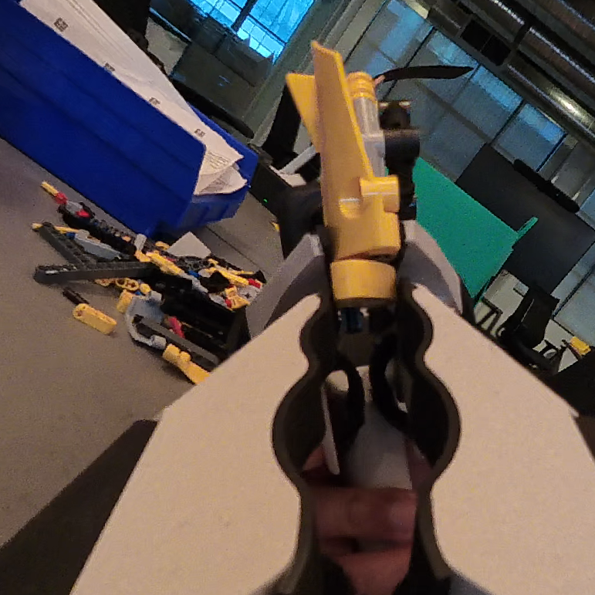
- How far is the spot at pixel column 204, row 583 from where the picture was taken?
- 0.07 m.
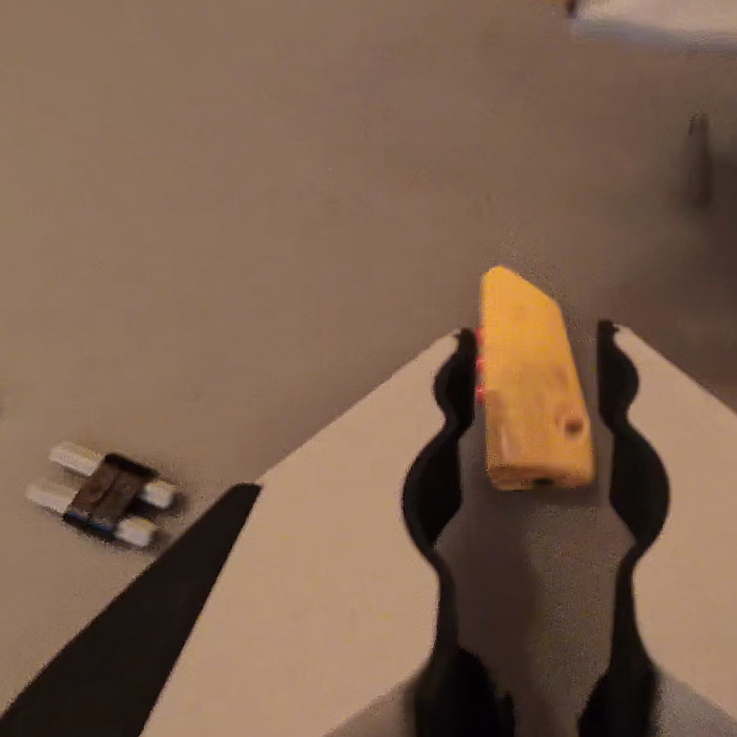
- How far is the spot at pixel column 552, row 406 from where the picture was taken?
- 0.17 m.
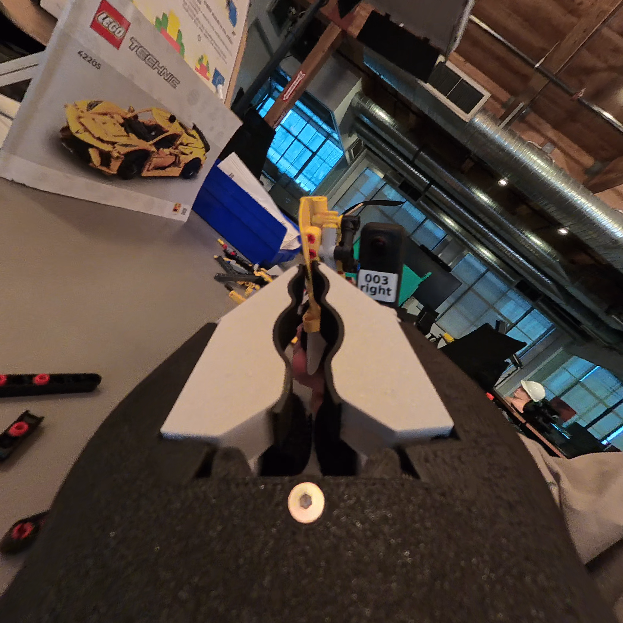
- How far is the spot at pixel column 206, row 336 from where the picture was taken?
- 0.09 m.
